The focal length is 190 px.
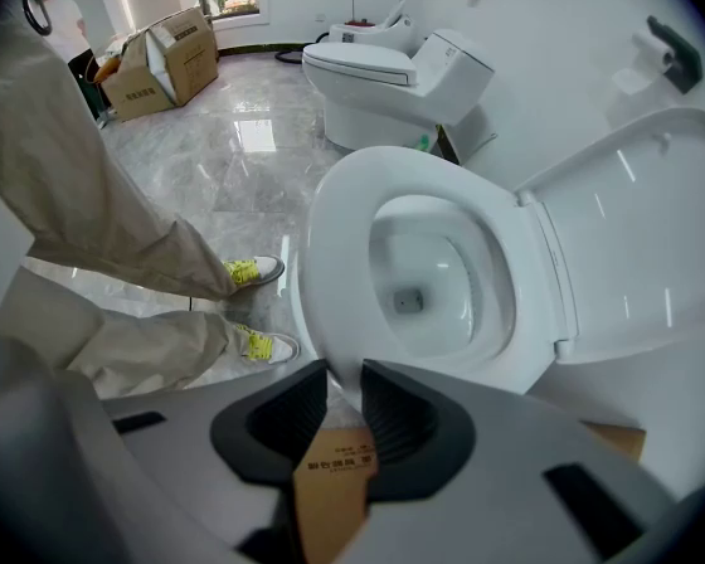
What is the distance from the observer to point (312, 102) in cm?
90.7

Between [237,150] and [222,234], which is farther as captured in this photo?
[237,150]

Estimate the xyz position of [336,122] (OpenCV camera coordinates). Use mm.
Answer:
(-68, -754, 721)

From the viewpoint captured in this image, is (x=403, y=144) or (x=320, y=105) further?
(x=320, y=105)

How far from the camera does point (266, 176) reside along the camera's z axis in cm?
72.6

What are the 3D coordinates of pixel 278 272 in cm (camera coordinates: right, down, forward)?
(-25.8, -3.1, 63.6)

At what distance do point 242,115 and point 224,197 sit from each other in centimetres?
66.9

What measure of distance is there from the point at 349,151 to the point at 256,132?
1.751 ft

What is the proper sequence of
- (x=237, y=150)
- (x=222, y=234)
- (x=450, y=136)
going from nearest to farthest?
(x=222, y=234)
(x=237, y=150)
(x=450, y=136)

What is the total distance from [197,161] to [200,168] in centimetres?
6.7

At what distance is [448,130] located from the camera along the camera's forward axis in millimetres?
869

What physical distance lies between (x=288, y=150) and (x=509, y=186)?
1020 mm

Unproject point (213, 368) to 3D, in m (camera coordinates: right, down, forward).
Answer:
(-0.466, 0.304, 0.531)

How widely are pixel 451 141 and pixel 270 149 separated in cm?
102.2

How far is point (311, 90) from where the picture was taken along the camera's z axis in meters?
0.945

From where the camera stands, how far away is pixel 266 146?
2.508 ft

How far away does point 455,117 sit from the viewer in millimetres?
563

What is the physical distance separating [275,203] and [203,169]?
462 mm

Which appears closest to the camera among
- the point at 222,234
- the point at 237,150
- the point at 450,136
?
the point at 222,234

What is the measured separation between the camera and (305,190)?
745mm

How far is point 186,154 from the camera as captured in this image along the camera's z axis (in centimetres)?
67.4

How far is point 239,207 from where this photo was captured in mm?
674

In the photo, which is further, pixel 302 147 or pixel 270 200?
pixel 302 147
